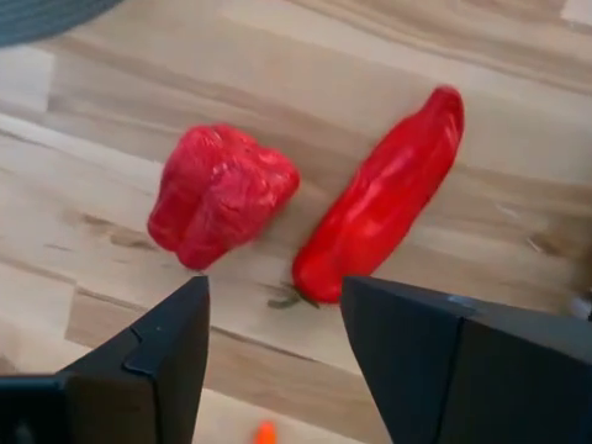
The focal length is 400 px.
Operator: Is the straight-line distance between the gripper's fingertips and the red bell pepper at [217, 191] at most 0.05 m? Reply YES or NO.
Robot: NO.
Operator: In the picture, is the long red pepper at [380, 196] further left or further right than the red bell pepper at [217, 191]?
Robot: Right.
